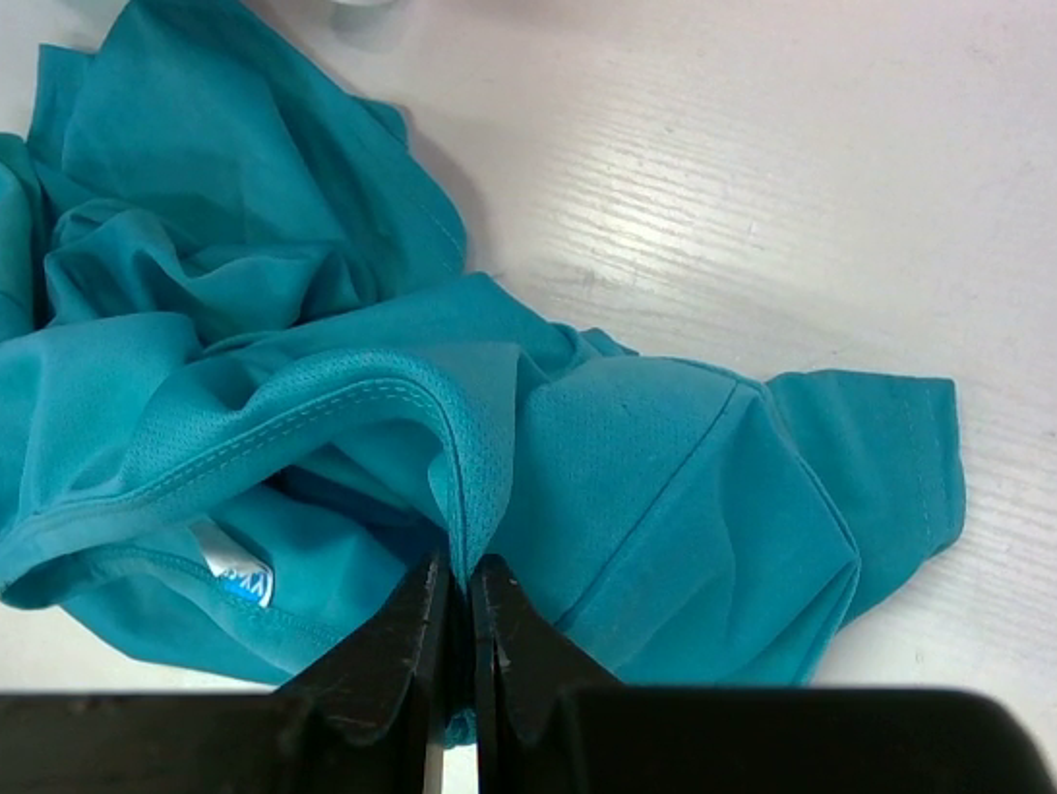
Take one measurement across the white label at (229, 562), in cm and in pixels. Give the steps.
Actual size ≈ 2.4 cm
Endpoints: (195, 536), (270, 595)
Size in pixels = √((270 − 195)² + (595 − 536)²) = 95 px
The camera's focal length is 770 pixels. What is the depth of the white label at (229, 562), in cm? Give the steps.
Depth = focal length × actual size ÷ size in pixels = 770 × 2.4 ÷ 95 = 19.5 cm
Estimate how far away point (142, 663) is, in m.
0.317
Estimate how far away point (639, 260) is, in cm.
25.5
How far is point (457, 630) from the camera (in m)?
0.125
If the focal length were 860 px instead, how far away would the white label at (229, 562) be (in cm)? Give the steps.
Depth = focal length × actual size ÷ size in pixels = 860 × 2.4 ÷ 95 = 21.7 cm
